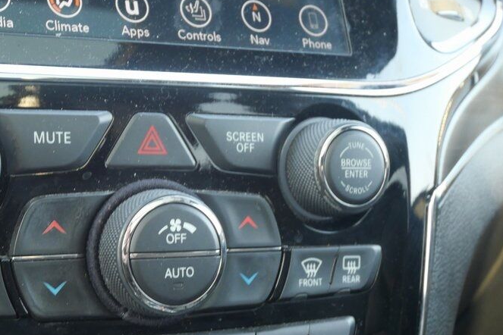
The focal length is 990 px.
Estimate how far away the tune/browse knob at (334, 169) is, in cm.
34.8
